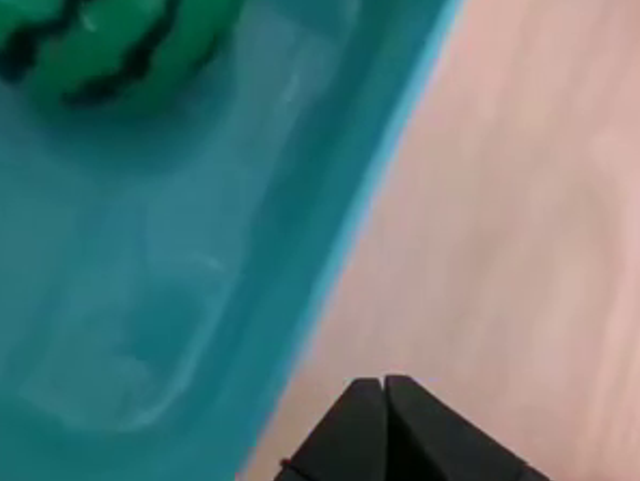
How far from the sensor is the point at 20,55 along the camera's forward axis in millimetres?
123

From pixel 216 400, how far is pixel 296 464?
0.257ft

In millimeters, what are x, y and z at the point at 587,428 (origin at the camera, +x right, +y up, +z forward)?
(66, -46, 171)

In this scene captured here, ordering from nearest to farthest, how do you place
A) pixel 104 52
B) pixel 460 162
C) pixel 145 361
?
pixel 104 52
pixel 145 361
pixel 460 162

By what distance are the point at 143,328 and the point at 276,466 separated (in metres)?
0.044

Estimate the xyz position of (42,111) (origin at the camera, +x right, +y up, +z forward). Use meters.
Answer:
(-0.063, 0.029, 0.158)

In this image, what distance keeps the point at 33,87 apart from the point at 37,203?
0.034 metres

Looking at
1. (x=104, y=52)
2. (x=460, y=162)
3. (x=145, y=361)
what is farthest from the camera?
(x=460, y=162)

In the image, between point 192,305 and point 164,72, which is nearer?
point 164,72

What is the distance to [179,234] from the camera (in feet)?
0.525

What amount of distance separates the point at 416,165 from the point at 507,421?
2.61 inches

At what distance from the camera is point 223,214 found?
0.532ft

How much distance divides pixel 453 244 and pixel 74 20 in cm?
9.9

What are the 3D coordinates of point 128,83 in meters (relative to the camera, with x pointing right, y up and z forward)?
(-0.035, 0.029, 0.130)

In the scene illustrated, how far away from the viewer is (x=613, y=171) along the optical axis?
0.182 metres

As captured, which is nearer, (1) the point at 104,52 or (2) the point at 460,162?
(1) the point at 104,52

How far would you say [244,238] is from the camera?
162 millimetres

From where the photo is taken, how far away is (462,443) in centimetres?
7.8

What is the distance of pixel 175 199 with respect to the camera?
161 mm

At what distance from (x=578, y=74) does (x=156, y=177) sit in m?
0.111

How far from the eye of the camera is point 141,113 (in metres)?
0.155

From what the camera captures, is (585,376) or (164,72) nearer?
(164,72)

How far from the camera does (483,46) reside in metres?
0.181
